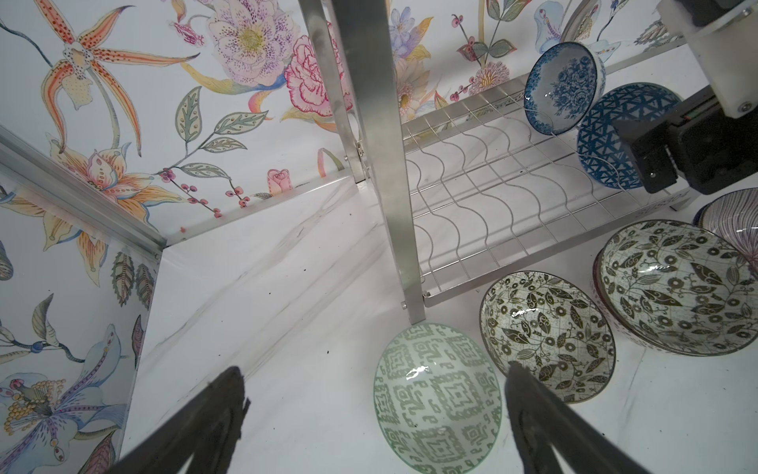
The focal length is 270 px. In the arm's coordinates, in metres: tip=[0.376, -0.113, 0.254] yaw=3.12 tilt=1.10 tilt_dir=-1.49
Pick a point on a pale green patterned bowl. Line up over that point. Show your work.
Pale green patterned bowl: pixel (438, 402)
Going straight down, the gripper lands at: (416, 419)
Error right in the picture ≈ 0.025 m
Error up in the picture ≈ 0.014 m
Picture right, in the arm's axes = (cos(yaw), sin(yaw)) = (cos(3.12), sin(3.12)) = (-1.000, 0.022)
Picture up, in the arm's axes = (-sin(yaw), cos(yaw)) = (-0.022, -1.000)
Move = error right · picture right + error up · picture up = 0.025 · (-1.000, 0.022) + 0.014 · (-0.022, -1.000) = (-0.025, -0.013) m
Target = tip + move = (0.376, -0.113) + (-0.025, -0.013) = (0.351, -0.126) m
Distance to move = √((-0.025)² + (-0.013)²) = 0.028 m
Lined up already (within 0.02 m)? 0.028 ≥ 0.02, so no
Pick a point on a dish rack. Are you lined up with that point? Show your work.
Dish rack: pixel (467, 158)
Going straight down, the gripper lands at: (416, 419)
Error right in the picture ≈ 0.115 m
Error up in the picture ≈ 0.320 m
Picture right, in the arm's axes = (cos(yaw), sin(yaw)) = (cos(3.12), sin(3.12)) = (-1.000, 0.022)
Picture up, in the arm's axes = (-sin(yaw), cos(yaw)) = (-0.022, -1.000)
Move = error right · picture right + error up · picture up = 0.115 · (-1.000, 0.022) + 0.320 · (-0.022, -1.000) = (-0.122, -0.317) m
Target = tip + move = (0.376, -0.113) + (-0.122, -0.317) = (0.254, -0.430) m
Distance to move = √((-0.122)² + (-0.317)²) = 0.340 m
Lined up (within 0.02 m)? 0.340 ≥ 0.02, so no
